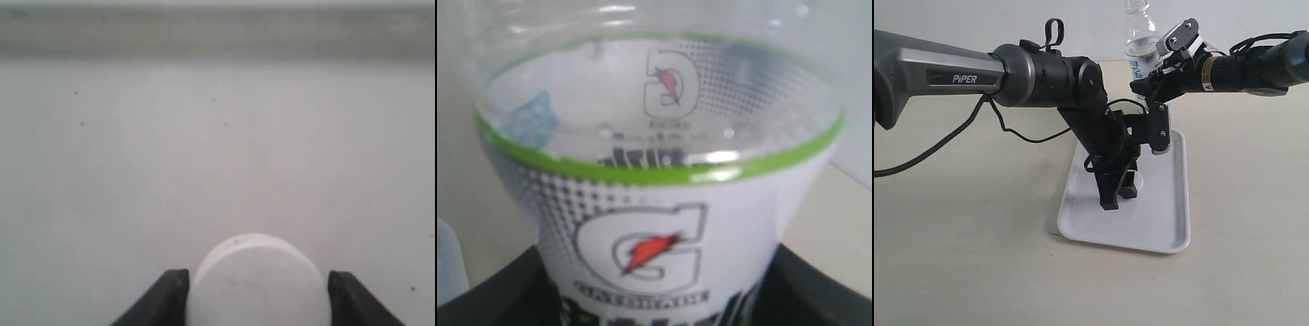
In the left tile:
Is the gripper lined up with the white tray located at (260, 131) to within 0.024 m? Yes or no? no
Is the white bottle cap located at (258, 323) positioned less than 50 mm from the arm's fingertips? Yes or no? yes
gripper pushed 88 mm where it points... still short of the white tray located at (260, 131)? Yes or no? no
